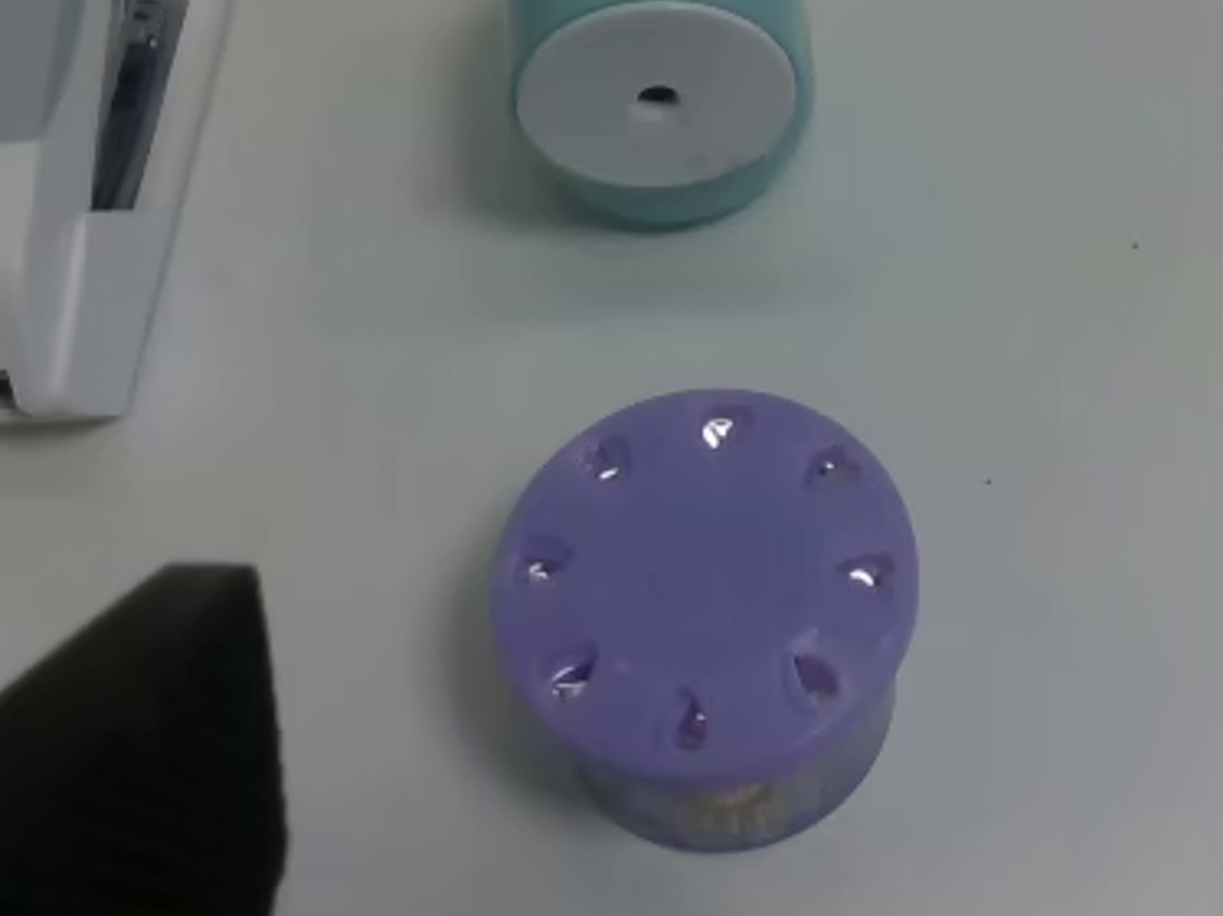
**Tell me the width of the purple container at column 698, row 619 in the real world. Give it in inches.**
3 in

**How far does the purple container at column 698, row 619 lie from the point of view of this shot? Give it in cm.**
35 cm

